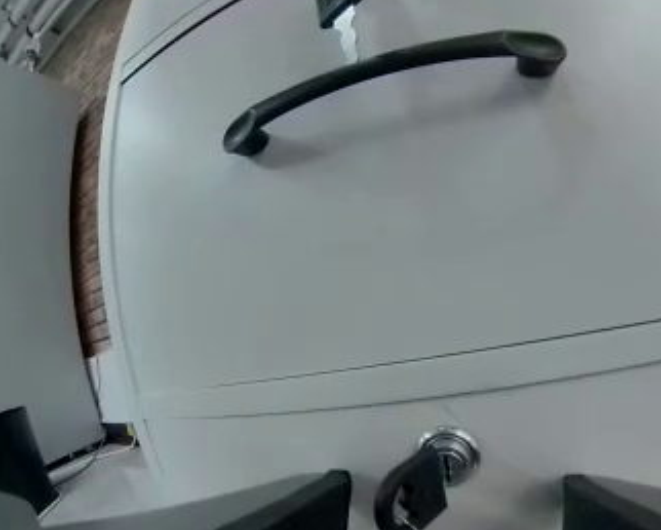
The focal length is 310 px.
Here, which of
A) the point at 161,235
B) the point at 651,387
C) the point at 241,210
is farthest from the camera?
the point at 161,235

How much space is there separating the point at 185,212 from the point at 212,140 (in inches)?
1.18

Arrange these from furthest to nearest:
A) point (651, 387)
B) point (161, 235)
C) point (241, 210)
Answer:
point (161, 235) → point (241, 210) → point (651, 387)

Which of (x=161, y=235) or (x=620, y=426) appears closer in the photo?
(x=620, y=426)

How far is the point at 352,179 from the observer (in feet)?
0.33

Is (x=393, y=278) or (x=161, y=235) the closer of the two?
(x=393, y=278)

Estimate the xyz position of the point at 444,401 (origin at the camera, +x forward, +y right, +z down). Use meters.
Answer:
(0.084, 0.033, 0.041)

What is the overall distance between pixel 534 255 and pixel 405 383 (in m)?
0.06

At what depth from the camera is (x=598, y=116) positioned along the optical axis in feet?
0.23

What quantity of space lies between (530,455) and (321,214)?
0.342ft

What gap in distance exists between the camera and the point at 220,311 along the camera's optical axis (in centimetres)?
12.2

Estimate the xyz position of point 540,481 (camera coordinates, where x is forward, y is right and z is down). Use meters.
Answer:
(0.066, 0.062, 0.068)

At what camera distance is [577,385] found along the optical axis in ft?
0.21

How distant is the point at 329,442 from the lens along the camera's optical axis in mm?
100

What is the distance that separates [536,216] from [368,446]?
0.302 ft

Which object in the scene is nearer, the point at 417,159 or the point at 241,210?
the point at 417,159

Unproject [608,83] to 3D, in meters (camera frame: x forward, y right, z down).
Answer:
(0.067, 0.079, -0.064)

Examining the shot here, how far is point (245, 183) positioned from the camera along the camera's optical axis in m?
0.12

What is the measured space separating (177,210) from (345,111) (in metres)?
0.08

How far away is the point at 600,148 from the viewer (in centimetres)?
6.8

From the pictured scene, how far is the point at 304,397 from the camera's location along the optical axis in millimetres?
104

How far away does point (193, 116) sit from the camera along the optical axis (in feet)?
0.45
